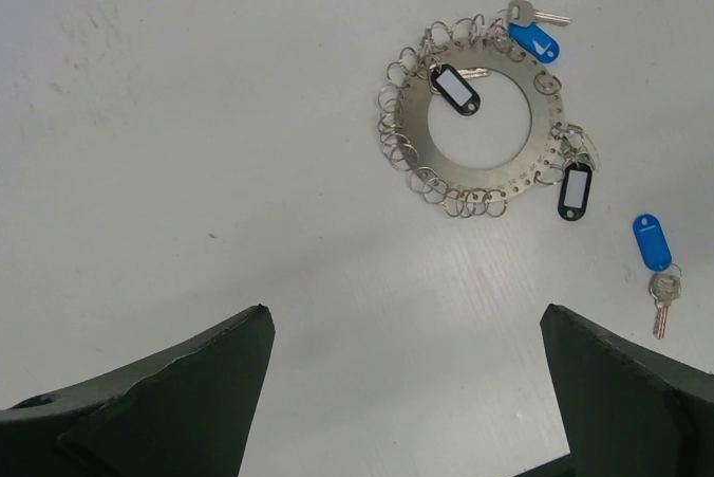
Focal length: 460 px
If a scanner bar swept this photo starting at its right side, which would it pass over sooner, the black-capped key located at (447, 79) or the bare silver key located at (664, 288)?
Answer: the bare silver key
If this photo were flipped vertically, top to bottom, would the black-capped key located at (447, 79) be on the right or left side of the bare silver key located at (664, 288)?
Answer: left
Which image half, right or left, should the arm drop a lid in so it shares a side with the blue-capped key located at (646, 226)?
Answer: right
